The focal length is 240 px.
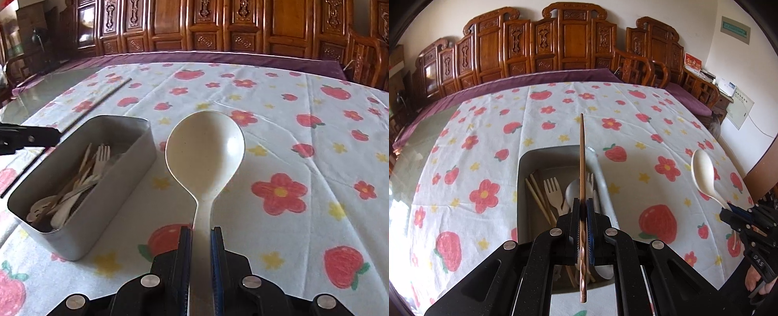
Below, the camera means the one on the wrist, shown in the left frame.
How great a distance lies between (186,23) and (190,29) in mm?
48

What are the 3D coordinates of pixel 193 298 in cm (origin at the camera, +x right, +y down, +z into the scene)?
(-0.1, 6.1, 9.2)

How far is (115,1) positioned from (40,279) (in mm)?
1730

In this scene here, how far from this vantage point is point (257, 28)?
1.128 metres

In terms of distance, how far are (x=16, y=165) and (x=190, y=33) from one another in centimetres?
121.1

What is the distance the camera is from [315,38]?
3.359ft

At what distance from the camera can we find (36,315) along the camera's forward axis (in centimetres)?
16.8

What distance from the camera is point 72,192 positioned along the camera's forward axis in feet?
0.926

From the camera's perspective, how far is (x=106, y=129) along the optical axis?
37.5cm

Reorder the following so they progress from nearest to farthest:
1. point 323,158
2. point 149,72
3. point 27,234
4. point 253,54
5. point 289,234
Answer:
point 289,234
point 27,234
point 323,158
point 149,72
point 253,54

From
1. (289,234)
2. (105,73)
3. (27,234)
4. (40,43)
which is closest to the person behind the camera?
(289,234)

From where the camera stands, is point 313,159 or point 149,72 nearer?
point 313,159

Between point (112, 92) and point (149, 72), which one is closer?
point (112, 92)

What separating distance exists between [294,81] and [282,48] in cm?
71.9

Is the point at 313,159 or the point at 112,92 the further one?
the point at 112,92

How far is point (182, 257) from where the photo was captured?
90mm

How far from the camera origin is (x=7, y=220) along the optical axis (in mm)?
272

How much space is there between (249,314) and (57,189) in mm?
329

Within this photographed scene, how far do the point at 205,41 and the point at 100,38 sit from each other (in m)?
0.814

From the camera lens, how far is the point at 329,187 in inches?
10.72

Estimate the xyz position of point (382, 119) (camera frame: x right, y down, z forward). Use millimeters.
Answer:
(402, -92, 398)

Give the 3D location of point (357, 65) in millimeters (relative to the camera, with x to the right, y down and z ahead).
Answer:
(679, -405, 794)

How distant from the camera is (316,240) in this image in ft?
0.711
